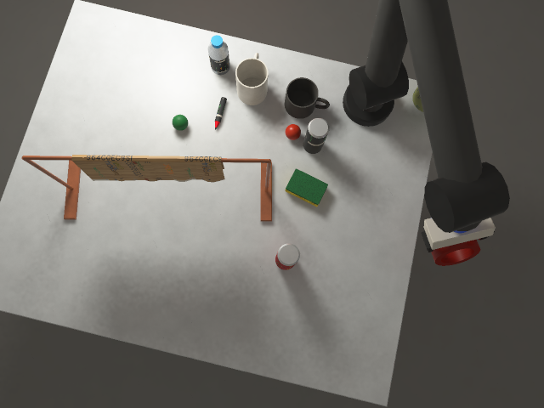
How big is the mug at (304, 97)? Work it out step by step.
Real span ≈ 10.2 cm
Edge pixels: (286, 111), (317, 88)
Span in the image = √((317 - 286)² + (111 - 88)²) = 39 px
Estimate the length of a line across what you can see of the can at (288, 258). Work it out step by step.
Real span ≈ 5.1 cm
Edge pixels: (279, 248), (294, 264)
Span in the image = √((294 - 279)² + (264 - 248)²) = 22 px
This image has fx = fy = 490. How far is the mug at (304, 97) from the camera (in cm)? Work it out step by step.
Depth = focal length · real span / span in the image = 490 · 10.2 / 39 = 128.2 cm
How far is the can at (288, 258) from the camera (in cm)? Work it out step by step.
Depth = focal length · real span / span in the image = 490 · 5.1 / 22 = 113.6 cm
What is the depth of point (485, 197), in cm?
88.5
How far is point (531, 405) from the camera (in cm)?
184.1
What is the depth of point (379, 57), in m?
1.09
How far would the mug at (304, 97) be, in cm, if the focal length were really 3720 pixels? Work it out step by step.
Depth = focal length · real span / span in the image = 3720 · 10.2 / 39 = 972.9 cm
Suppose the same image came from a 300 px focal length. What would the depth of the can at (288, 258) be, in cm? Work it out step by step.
Depth = focal length · real span / span in the image = 300 · 5.1 / 22 = 69.5 cm
